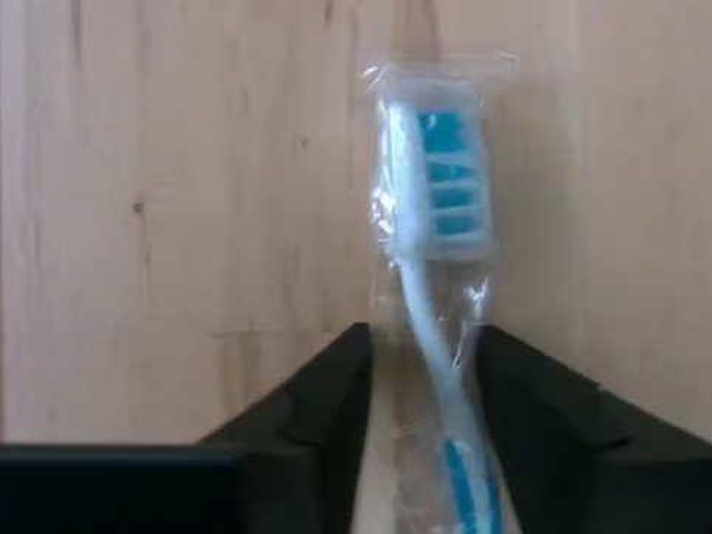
Q1. Measure the wrapped toothbrush at column 435, row 193 to the spot at column 249, row 224, straight line. Report lengths in inches. Answer in a sentence.
A1. The wrapped toothbrush at column 435, row 193 and the spot at column 249, row 224 are 1.5 inches apart.

Q2. i need the depth for the spot at column 155, row 195
Report lengths in inches. Answer in a sentence.
A2. Along the camera's viewing axis, the spot at column 155, row 195 is 3.9 inches out.

Q3. Camera-to-wrapped toothbrush at column 435, row 193 range? Report lengths in inches. Answer in a sentence.
A3. The wrapped toothbrush at column 435, row 193 lies at roughly 3.6 inches from the camera.

Q4. Give me the depth of the spot at column 249, row 224. Report lengths in inches. Answer in a sentence.
A4. The camera's distance to the spot at column 249, row 224 comes out to 3.8 inches.

Q5. Now find how far the spot at column 98, row 276 is from the spot at column 66, row 386. Report lengths in inches. Reply in plain English.
A5. Straight-line distance, the spot at column 66, row 386 to the spot at column 98, row 276: 0.9 inches.

Q6. Tell me how far into the scene the spot at column 694, row 352 sits, measured from the camera. Report lengths in inches. Answer in a sentence.
A6. By my estimate, the spot at column 694, row 352 is 4.0 inches from the camera.

Q7. i need the depth for the spot at column 6, row 331
Report lengths in inches. Answer in a sentence.
A7. The z-distance from the camera to the spot at column 6, row 331 is 4.0 inches.

Q8. Find the distance between the spot at column 367, row 289 and the camera. Report lengths in inches. Answer in a sentence.
A8. The spot at column 367, row 289 has a depth from the camera of 3.8 inches.

